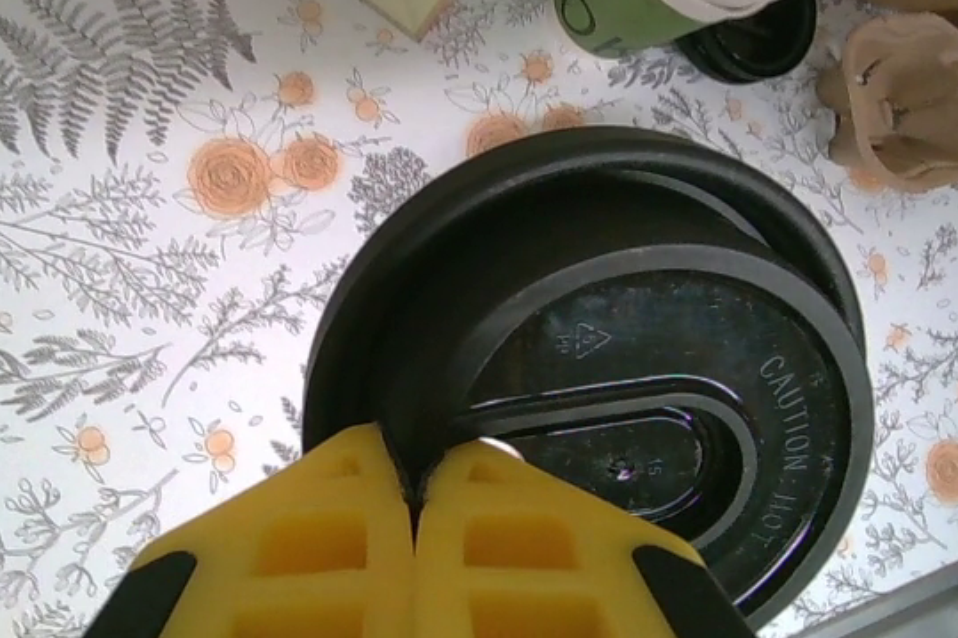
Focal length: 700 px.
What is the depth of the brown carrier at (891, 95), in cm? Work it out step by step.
Actual span ≈ 10.5 cm
Endpoints: (891, 15), (891, 185)
Apparent span = 185 - 15 = 170 px
Distance = focal length × actual span / apparent span = 700 × 10.5 / 170 = 43.2 cm
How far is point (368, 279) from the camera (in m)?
0.091
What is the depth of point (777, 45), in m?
0.415
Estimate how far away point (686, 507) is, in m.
0.103
